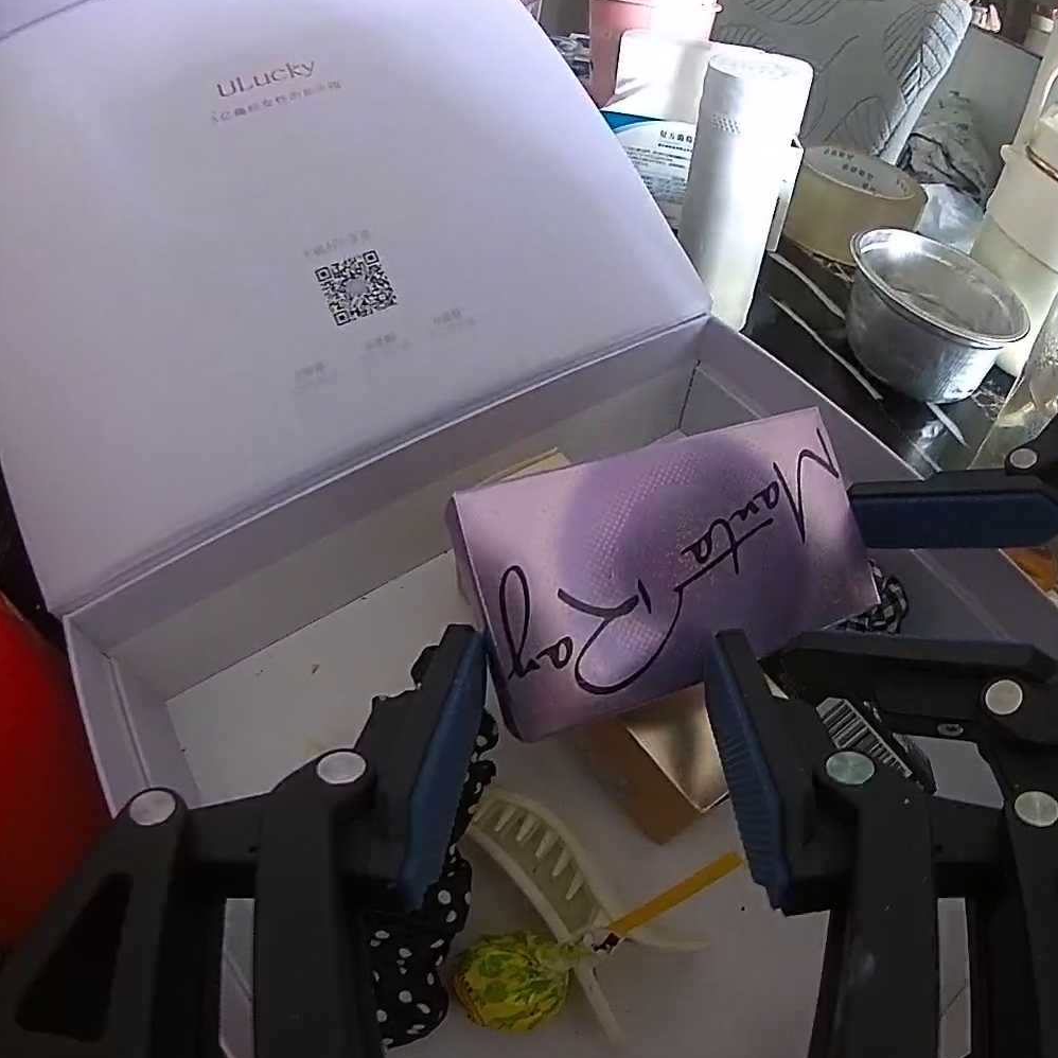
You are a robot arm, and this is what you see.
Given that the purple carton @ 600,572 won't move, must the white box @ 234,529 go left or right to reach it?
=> right
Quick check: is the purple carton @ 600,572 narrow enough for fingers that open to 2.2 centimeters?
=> no
